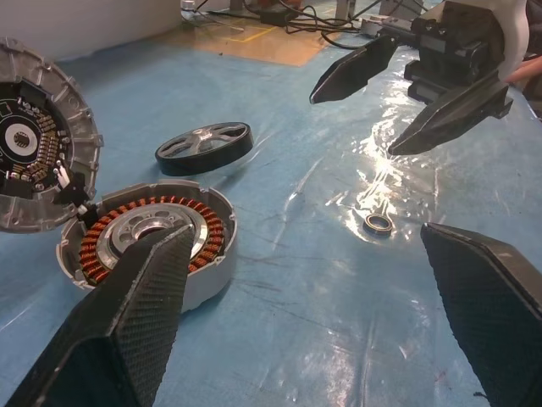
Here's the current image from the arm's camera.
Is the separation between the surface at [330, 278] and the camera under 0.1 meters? no
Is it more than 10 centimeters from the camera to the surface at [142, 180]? yes
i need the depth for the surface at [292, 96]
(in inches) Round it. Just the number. 17
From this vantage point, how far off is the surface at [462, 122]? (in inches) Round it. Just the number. 7
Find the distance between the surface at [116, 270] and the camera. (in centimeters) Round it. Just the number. 7
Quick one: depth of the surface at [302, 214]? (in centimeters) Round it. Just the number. 24
